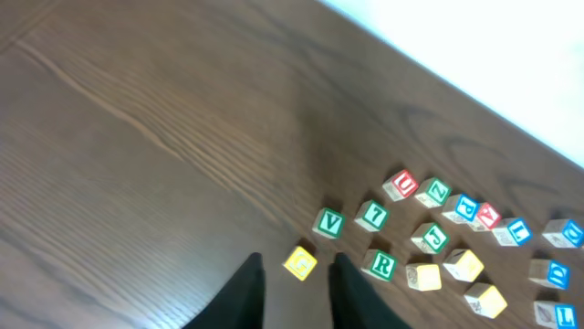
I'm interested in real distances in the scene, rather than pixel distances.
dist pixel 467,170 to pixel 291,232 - 0.291 meters
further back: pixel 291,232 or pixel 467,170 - Pixel 467,170
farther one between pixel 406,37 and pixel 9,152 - Pixel 406,37
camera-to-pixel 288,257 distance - 0.361 meters
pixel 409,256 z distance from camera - 0.409 meters
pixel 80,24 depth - 0.426 meters
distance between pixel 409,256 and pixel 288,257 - 0.173 meters
